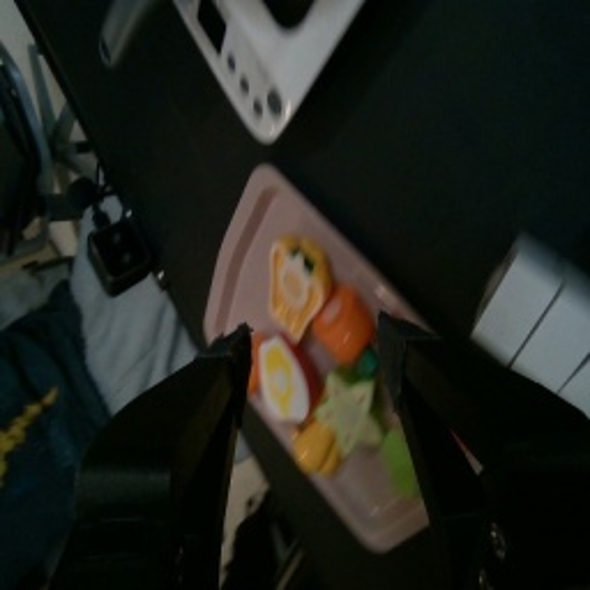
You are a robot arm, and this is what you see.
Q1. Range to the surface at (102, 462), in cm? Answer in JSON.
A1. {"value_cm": 7.1}

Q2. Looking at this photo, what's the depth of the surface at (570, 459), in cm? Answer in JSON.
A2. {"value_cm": 7.1}

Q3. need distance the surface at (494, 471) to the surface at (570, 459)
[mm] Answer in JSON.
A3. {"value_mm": 14}

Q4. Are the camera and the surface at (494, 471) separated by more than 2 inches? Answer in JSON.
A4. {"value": true}

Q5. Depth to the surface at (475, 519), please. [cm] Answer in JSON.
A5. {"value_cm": 10.0}

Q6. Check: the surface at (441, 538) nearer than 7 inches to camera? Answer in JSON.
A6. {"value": true}

